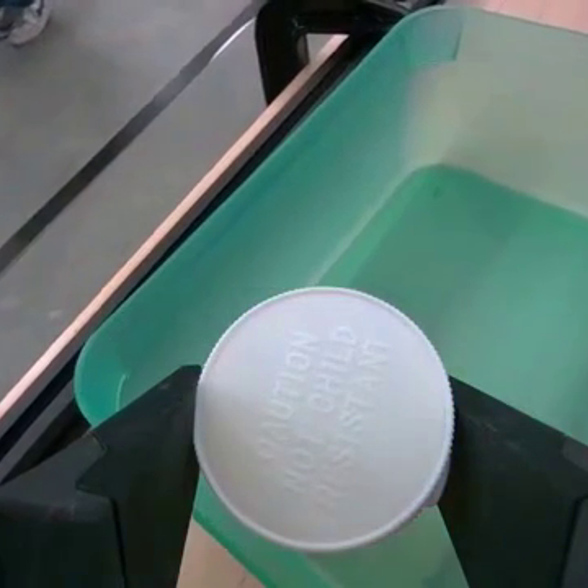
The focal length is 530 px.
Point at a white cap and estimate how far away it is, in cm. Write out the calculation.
Location: (325, 402)
Edges: (324, 288), (324, 551)
Apparent size = 551 - 288 = 263 px
Real size ≈ 4.5 cm
Depth = focal length · real size / apparent size = 530 · 4.5 / 263 = 9.1 cm
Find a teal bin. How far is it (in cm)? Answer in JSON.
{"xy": [521, 182], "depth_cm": 21.4}
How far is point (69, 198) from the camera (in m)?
1.519
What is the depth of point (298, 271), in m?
0.203
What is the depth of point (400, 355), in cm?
9.1
